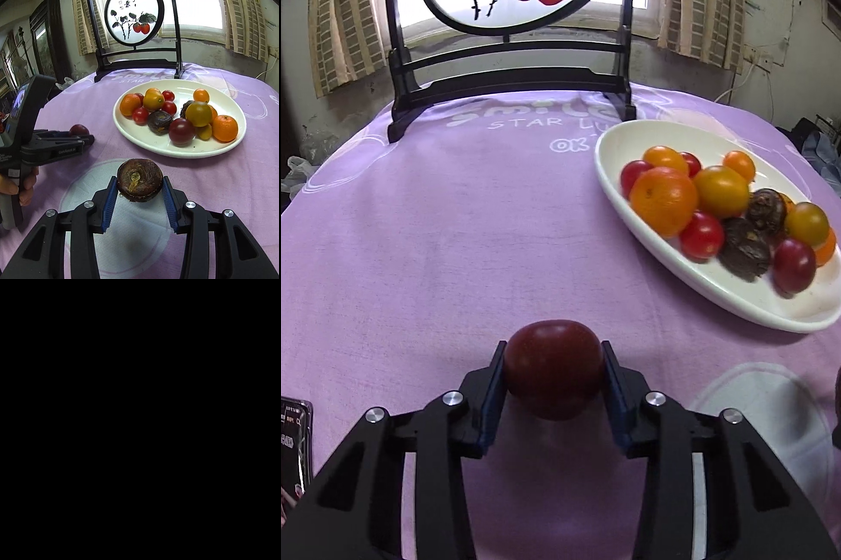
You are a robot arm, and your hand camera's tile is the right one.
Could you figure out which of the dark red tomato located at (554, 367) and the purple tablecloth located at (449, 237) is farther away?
the purple tablecloth
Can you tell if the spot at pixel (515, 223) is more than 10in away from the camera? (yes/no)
no
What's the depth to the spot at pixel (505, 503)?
about 3.3in
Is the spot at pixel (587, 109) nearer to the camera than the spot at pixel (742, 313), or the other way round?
the spot at pixel (742, 313)
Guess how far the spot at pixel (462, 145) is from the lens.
about 9.6in
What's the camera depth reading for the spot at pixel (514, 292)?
about 5.8in
